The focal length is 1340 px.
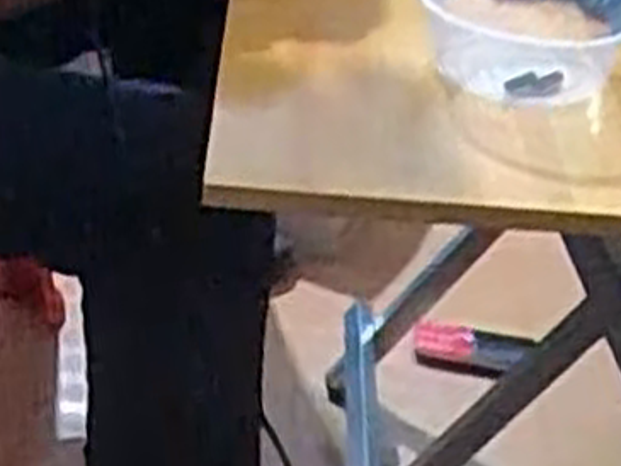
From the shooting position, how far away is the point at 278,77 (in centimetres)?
89.2

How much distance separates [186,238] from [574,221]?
32.9cm

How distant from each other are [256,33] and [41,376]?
0.621m

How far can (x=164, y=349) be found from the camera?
1.048 m

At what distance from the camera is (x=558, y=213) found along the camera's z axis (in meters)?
0.754

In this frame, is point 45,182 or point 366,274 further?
point 366,274

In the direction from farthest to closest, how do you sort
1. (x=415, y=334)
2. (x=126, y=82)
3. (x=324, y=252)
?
1. (x=324, y=252)
2. (x=415, y=334)
3. (x=126, y=82)

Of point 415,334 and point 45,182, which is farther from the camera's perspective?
point 415,334

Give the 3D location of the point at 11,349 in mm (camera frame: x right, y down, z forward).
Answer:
(-306, 119, 1376)

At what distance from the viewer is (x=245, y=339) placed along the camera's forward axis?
1047 mm

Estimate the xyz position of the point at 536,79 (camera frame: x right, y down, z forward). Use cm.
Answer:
(14.5, -9.8, 85.7)

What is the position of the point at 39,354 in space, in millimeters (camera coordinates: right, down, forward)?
(-281, 126, 1396)

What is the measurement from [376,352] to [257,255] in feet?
1.301

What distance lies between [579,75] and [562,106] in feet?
0.072

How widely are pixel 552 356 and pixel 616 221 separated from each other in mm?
326

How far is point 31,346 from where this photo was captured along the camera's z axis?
54.80 inches

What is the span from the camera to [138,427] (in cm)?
108.1

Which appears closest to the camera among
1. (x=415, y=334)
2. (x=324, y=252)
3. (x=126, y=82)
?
(x=126, y=82)

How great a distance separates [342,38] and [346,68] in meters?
0.027

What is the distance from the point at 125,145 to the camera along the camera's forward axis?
952mm

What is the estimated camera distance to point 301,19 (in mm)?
930

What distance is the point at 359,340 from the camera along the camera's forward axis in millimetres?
1337
